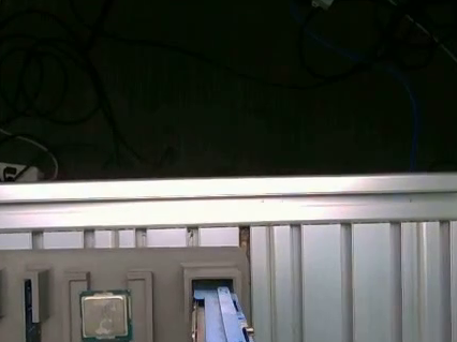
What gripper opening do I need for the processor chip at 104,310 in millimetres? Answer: 35 mm
